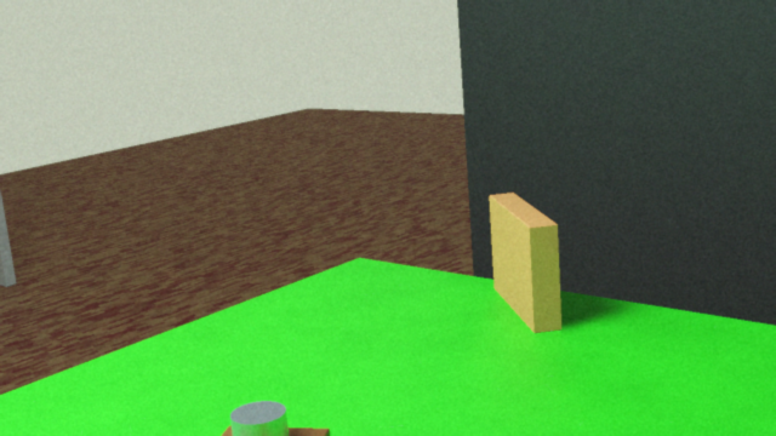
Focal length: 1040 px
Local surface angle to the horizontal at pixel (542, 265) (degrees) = 90 deg
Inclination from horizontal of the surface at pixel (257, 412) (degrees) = 0 deg
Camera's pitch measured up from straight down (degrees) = 76 deg
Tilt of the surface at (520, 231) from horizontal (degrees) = 90 deg
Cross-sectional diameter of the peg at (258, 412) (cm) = 2.9 cm
